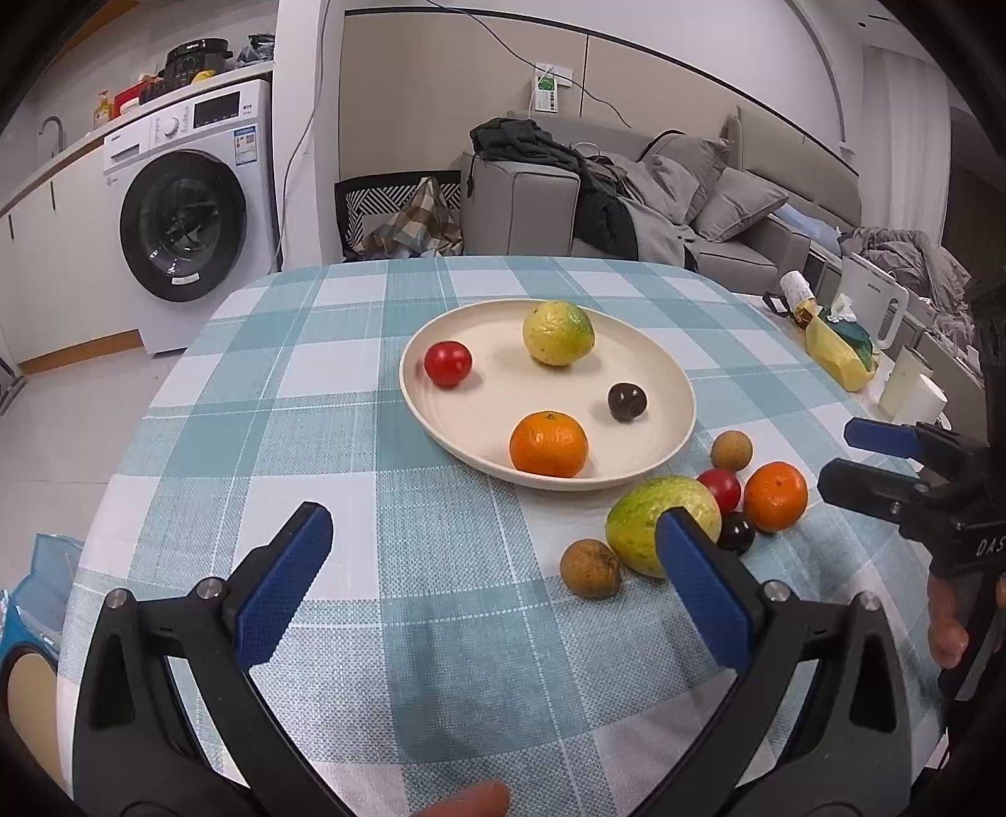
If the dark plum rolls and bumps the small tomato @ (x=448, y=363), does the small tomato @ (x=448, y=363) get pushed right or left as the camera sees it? left
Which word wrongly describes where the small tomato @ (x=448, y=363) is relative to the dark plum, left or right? right
